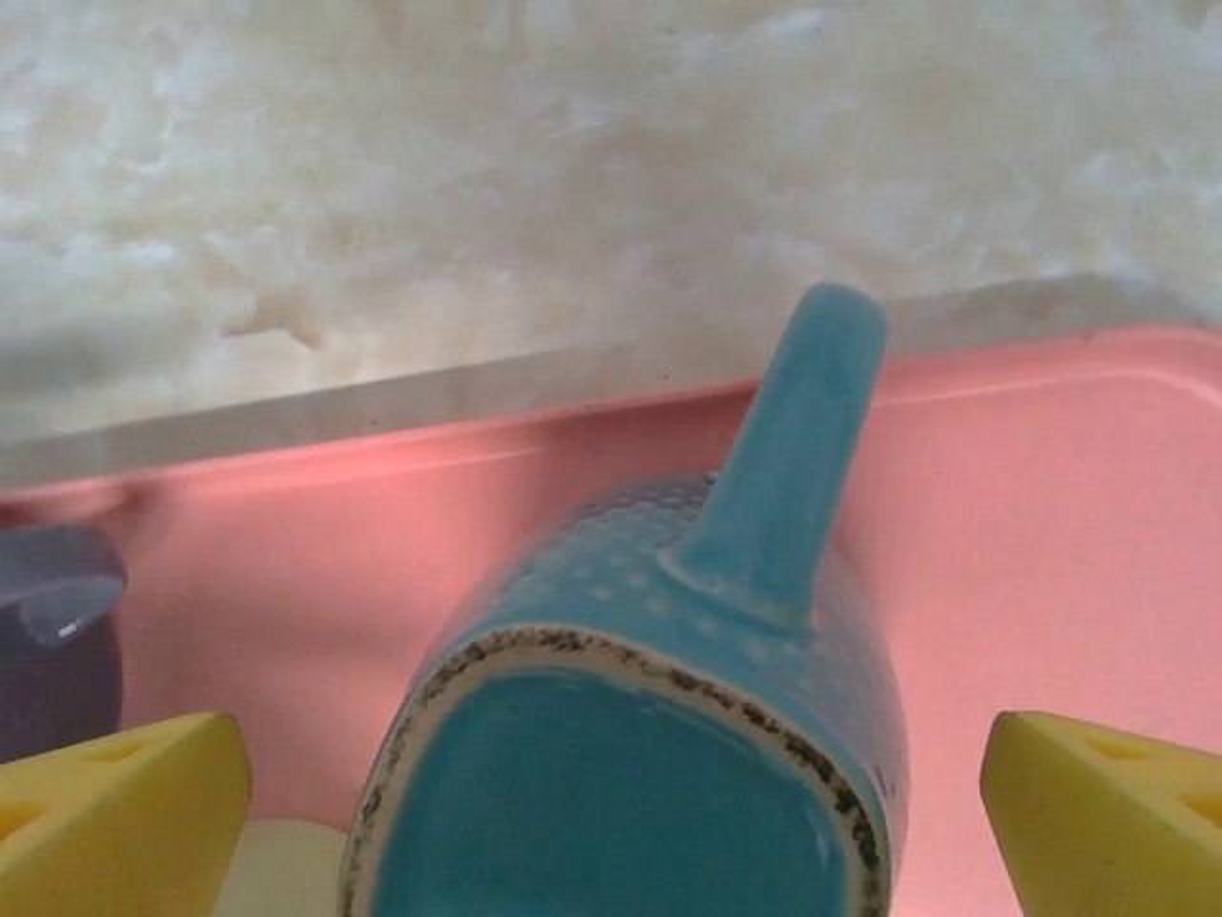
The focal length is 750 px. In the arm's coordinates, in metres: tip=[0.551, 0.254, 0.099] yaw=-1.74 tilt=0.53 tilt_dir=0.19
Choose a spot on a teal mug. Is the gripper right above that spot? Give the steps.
Teal mug: pixel (650, 765)
Where the gripper would land: (616, 750)
Offset right in the image ≈ 0.007 m
Offset up in the image ≈ 0.006 m
Image right, in the arm's axes = (cos(yaw), sin(yaw)) = (cos(-1.74), sin(-1.74)) = (-0.168, -0.986)
Image up, in the arm's axes = (-sin(yaw), cos(yaw)) = (0.986, -0.168)
Move = offset right × image right + offset up × image up = 0.007 × (-0.168, -0.986) + 0.006 × (0.986, -0.168) = (0.005, -0.008) m
New position = tip + move = (0.551, 0.254) + (0.005, -0.008) = (0.556, 0.246) m
Distance to move = √(0.005² + (-0.008)²) = 0.009 m
Lined up (within 0.02 m)? 0.009 < 0.02, so yes
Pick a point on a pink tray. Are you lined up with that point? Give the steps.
Pink tray: pixel (1070, 499)
Where the gripper would land: (616, 750)
Offset right in the image ≈ 0.082 m
Offset up in the image ≈ 0.030 m
Image right, in the arm's axes = (cos(yaw), sin(yaw)) = (cos(-1.74), sin(-1.74)) = (-0.168, -0.986)
Image up, in the arm's axes = (-sin(yaw), cos(yaw)) = (0.986, -0.168)
Move = offset right × image right + offset up × image up = 0.082 × (-0.168, -0.986) + 0.030 × (0.986, -0.168) = (0.016, -0.086) m
New position = tip + move = (0.551, 0.254) + (0.016, -0.086) = (0.567, 0.168) m
Distance to move = √(0.016² + (-0.086)²) = 0.087 m
Lined up (within 0.02 m)? 0.087 ≥ 0.02, so no
